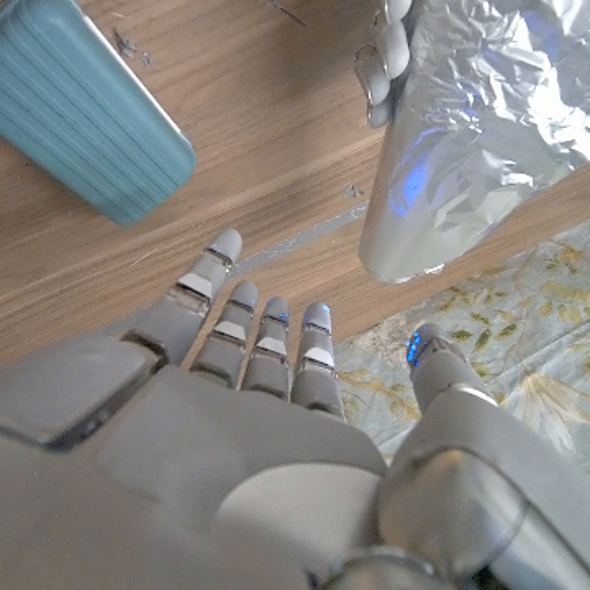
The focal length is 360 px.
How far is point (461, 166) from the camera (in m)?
0.20
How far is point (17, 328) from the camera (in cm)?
34.9
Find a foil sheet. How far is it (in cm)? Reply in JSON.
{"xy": [502, 113], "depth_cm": 18.2}
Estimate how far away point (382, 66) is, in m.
0.19
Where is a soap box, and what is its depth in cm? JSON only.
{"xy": [74, 107], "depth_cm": 20.2}
